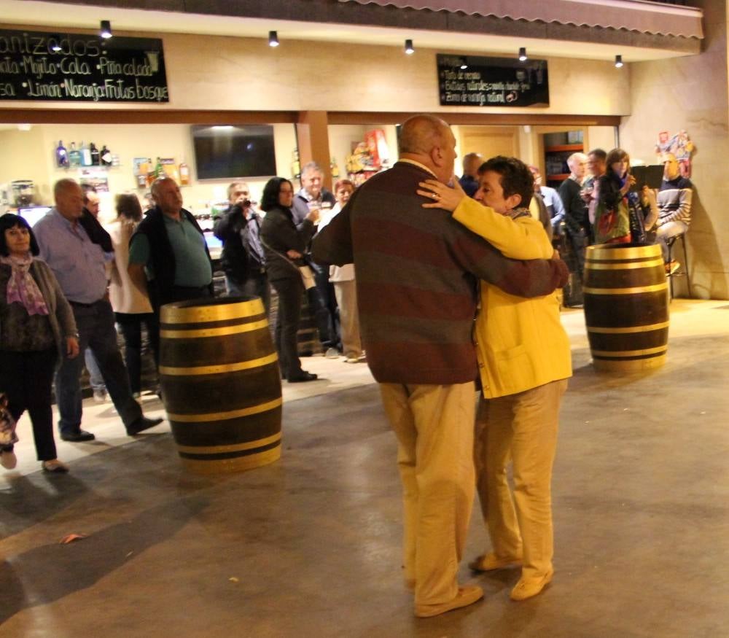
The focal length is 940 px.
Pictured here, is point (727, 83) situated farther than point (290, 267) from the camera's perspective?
Yes

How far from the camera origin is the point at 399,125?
10547mm

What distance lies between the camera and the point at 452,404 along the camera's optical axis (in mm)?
3129

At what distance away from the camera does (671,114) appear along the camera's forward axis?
11.8 m

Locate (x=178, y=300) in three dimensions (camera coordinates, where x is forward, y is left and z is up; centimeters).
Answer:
(643, 127, 13)

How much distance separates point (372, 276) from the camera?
311 cm

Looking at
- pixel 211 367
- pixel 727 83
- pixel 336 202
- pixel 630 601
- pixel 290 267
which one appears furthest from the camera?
pixel 727 83

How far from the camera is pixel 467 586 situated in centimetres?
337

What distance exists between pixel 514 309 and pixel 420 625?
113 centimetres

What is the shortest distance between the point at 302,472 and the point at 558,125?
823cm

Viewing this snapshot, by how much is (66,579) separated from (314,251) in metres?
1.77

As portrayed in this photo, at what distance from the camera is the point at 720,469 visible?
14.8 feet

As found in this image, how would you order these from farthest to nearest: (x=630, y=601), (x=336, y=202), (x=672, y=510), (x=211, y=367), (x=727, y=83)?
1. (x=727, y=83)
2. (x=336, y=202)
3. (x=211, y=367)
4. (x=672, y=510)
5. (x=630, y=601)

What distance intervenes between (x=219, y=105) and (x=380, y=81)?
1.95m

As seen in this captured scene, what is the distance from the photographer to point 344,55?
9.41m

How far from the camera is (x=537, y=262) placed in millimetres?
3164

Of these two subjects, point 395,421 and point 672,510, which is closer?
point 395,421

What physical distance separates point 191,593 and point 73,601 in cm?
47

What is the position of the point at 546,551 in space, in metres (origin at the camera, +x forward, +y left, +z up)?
(3.34, -0.65, -0.83)

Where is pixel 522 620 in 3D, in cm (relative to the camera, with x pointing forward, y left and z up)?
(316, -53, -101)

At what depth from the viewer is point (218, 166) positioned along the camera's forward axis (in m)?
10.2

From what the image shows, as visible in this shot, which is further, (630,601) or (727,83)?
(727,83)

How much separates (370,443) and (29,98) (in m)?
4.08
